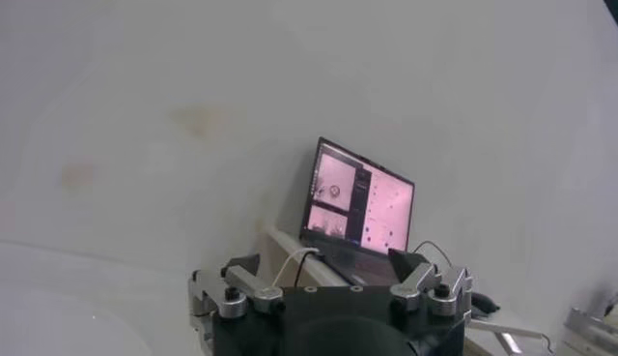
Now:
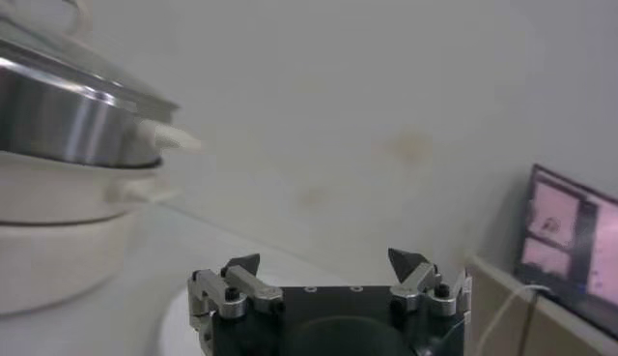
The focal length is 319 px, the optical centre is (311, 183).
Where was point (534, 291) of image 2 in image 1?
[304, 253]
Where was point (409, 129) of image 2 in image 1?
[196, 99]
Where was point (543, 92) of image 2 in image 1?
[326, 70]
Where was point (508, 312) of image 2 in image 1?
[286, 276]
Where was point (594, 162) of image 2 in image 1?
[369, 135]
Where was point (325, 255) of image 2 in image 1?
[103, 243]
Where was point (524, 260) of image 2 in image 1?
[310, 226]
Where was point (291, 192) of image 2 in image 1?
[43, 172]
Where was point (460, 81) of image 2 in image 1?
[247, 52]
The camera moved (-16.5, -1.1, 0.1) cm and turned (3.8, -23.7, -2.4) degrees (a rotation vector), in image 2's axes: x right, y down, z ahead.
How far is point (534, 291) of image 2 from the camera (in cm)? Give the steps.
In image 1: (304, 253)
Lens distortion: small
Without the rotation = (304, 253) rotated by (-3.8, 23.7, 2.4) degrees = (440, 285)
Disparity in x = 440 - 534 = -94 px
Pixels from centre = 440 - 311 = 129 px
Depth = (focal length × move right - pixels from centre × move ahead) / disparity = (319 × (-16.5) - 129 × 0.1) / (-94) = (-5263.5 - 12.9) / (-94) = -5276.4 / (-94) = 56.1 cm
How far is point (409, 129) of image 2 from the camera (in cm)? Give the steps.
In image 1: (196, 99)
Lens distortion: small
Without the rotation = (196, 99) rotated by (-3.8, 23.7, 2.4) degrees = (336, 124)
Disparity in x = 336 - 409 = -73 px
Pixels from centre = 336 - 311 = 25 px
Depth = (focal length × move right - pixels from centre × move ahead) / disparity = (319 × (-16.5) - 25 × 0.1) / (-73) = (-5263.5 - 2.5) / (-73) = -5266 / (-73) = 72.1 cm
